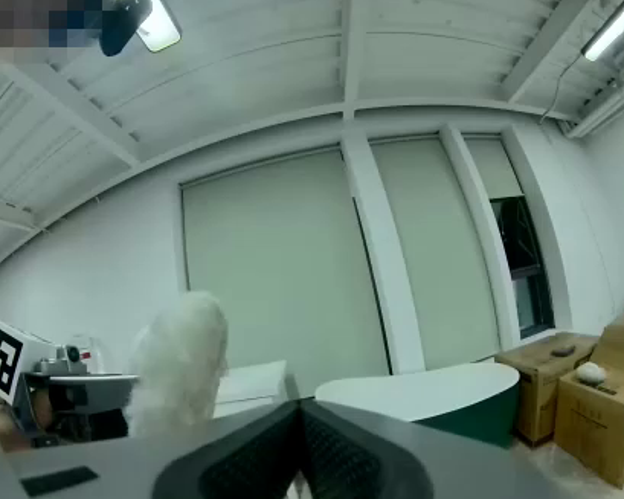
### Let me know the depth of the point at (147,95). (in centimeters) Return JSON.
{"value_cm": 130}

### What distance separates the bathtub near (437,399) from the point at (107,360) in centimeters? Return JSON.
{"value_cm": 259}

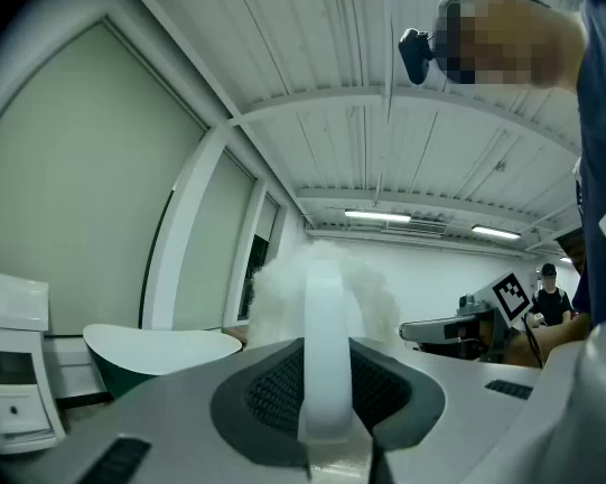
### Let me know the depth of the point at (248,216). (in centimeters) Return JSON.
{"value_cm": 227}

### What distance separates the point at (231,180) from the point at (450,248) in centimeters? Return JSON.
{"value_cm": 459}

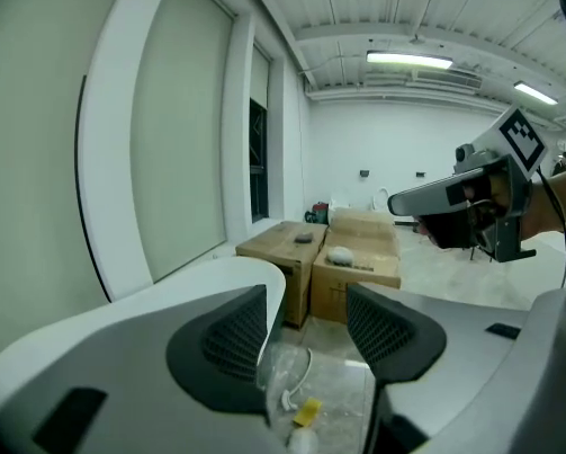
### Let me know the depth of the point at (287,320). (in centimeters) Return JSON.
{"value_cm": 110}

### What distance separates the point at (392,178) from the point at (250,242) in centimeters? Return JSON.
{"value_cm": 291}

